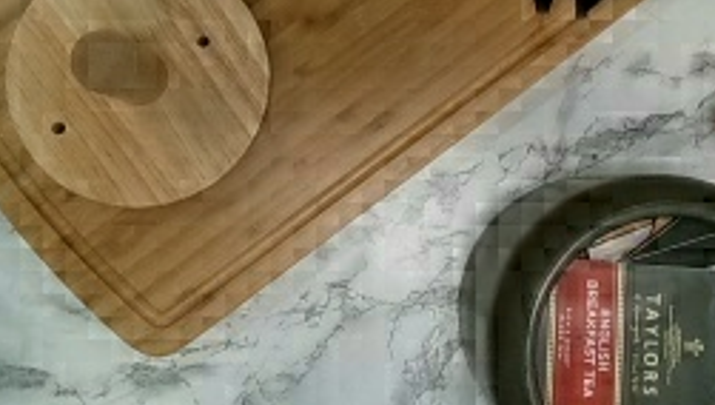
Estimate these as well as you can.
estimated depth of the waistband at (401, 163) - Not in frame.
bamboo cutting board pixel - (340, 61)
sensor-to-point (252, 223) distance - 51.7 centimetres.
closer one (point (685, 298), point (576, 138)) - Point (685, 298).
